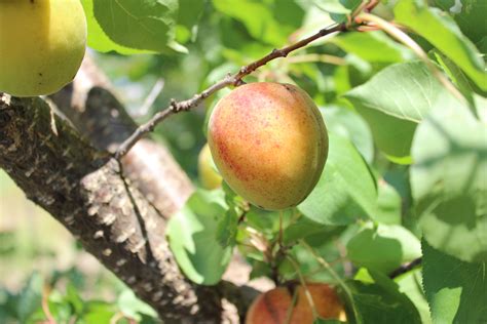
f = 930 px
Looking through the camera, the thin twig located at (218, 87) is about 35.6 cm away.
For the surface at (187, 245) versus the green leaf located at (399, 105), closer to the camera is the green leaf located at (399, 105).
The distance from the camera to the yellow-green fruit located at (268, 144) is 33.4 cm.
